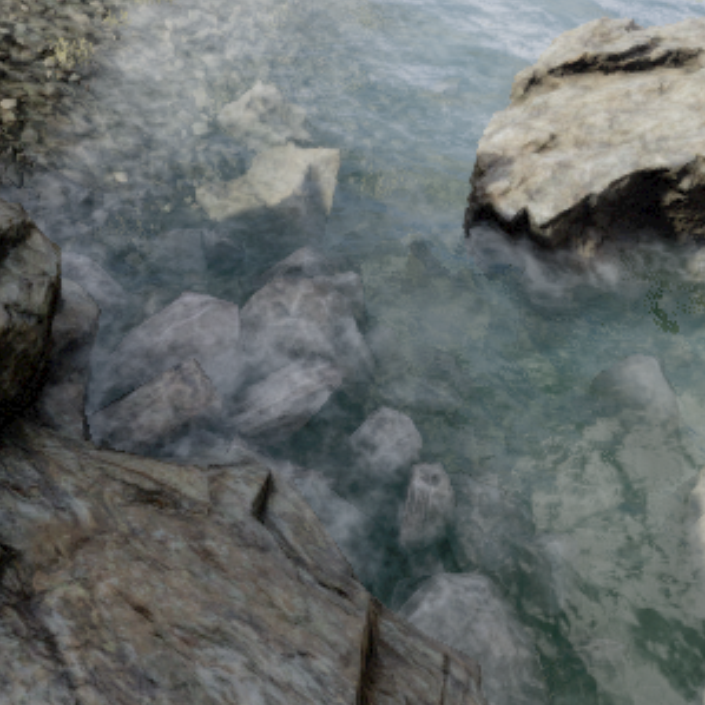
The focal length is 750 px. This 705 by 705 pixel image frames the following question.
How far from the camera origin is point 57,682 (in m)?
2.95

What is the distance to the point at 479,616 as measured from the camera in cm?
499

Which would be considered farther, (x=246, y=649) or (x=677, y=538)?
(x=677, y=538)

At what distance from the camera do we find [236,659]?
129 inches

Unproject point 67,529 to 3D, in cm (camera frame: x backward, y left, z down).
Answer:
(-370, 137, 82)

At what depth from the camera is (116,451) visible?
4.48 metres

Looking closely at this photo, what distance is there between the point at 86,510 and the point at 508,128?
503 cm

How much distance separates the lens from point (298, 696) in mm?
3219

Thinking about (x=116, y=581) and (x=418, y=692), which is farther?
(x=418, y=692)

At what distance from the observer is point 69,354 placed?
508cm

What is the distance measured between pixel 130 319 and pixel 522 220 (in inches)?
132

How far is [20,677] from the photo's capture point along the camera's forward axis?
2930 millimetres

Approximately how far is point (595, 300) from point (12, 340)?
5369 millimetres

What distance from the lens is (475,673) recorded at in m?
4.07

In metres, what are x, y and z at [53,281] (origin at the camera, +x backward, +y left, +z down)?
(-4.57, 1.85, -0.46)

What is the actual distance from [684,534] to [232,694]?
402 cm

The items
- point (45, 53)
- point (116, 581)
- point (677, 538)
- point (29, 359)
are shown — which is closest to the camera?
point (116, 581)

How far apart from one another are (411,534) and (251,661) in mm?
2084

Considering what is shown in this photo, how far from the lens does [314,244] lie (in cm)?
691

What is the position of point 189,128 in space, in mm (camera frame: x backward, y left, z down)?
(-7934, 1783, -2471)

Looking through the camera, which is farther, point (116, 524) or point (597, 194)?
point (597, 194)

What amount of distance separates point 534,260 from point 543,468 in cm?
177

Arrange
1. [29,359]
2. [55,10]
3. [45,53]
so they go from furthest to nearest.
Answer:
[55,10] > [45,53] > [29,359]
